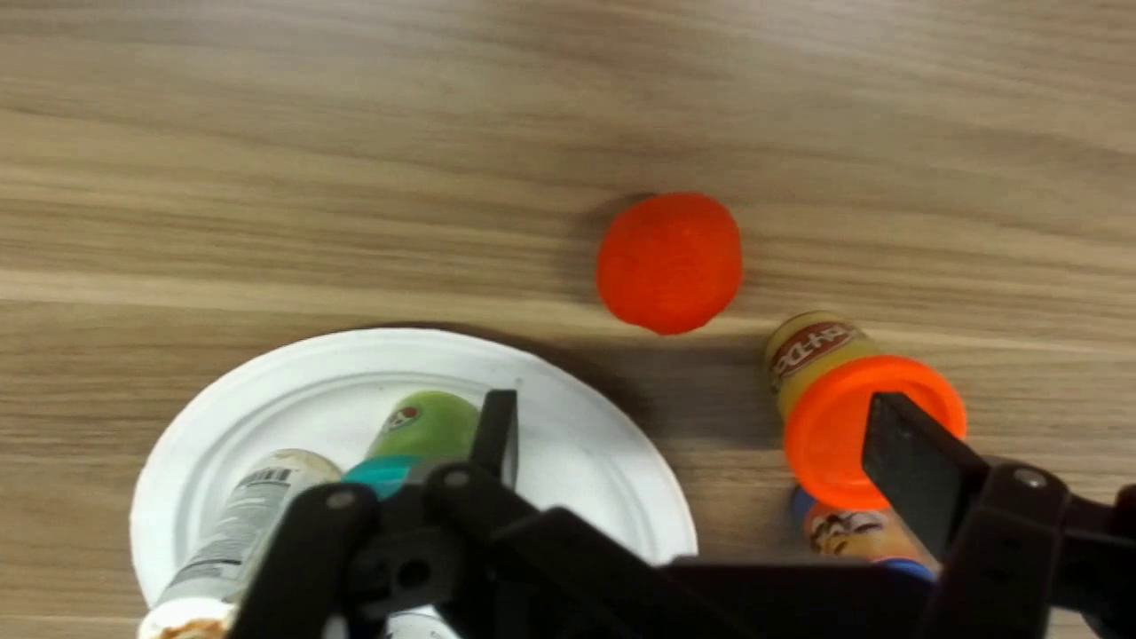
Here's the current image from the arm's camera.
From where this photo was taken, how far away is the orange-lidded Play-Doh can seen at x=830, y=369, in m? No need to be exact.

roughly 0.20 m

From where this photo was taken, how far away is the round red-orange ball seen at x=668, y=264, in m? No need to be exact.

roughly 0.18 m

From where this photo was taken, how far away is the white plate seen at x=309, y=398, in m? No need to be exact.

roughly 0.24 m

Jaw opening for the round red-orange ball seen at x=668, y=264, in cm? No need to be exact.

roughly 4 cm

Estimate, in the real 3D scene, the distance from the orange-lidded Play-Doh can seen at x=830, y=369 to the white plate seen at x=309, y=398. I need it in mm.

roughly 179 mm

